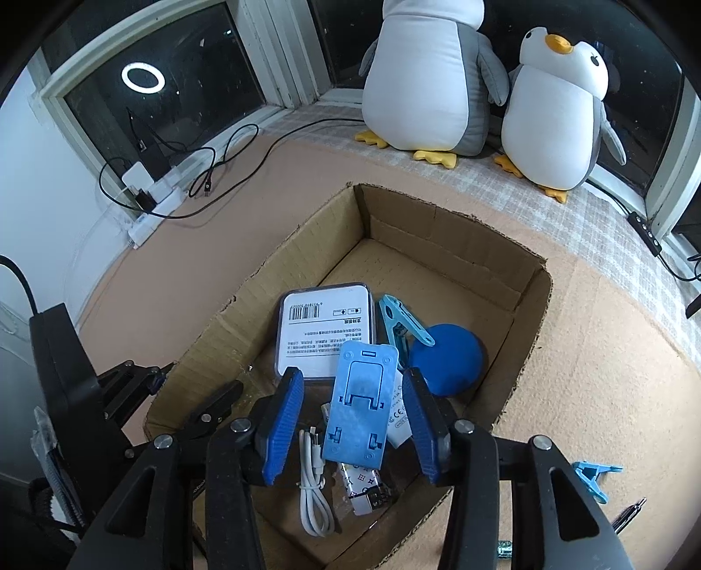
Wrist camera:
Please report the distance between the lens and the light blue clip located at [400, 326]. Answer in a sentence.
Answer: The light blue clip located at [400, 326] lies at roughly 18.6cm from the camera.
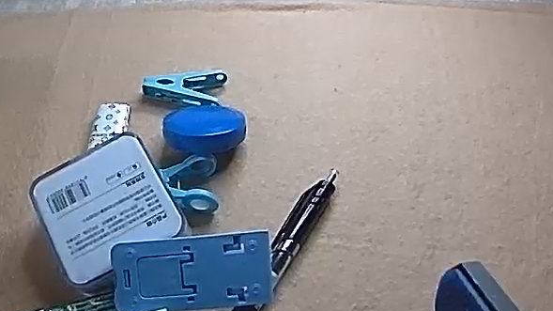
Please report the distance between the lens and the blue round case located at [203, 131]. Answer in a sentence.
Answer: The blue round case located at [203, 131] lies at roughly 33.0cm from the camera.
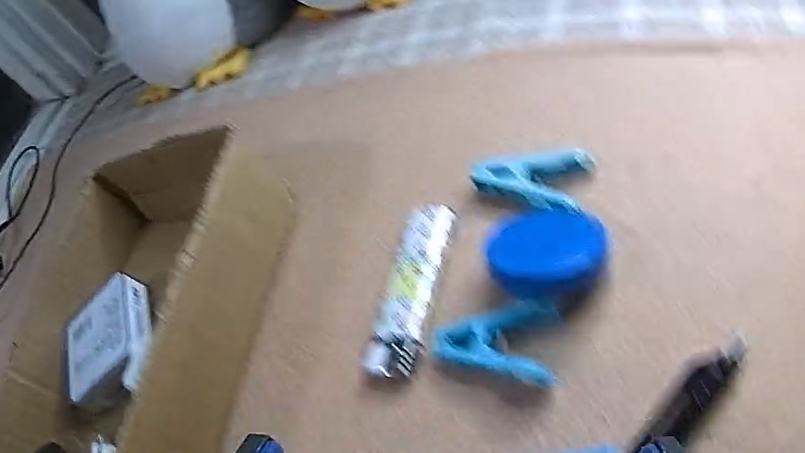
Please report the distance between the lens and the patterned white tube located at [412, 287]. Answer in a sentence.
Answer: The patterned white tube located at [412, 287] lies at roughly 24.7cm from the camera.
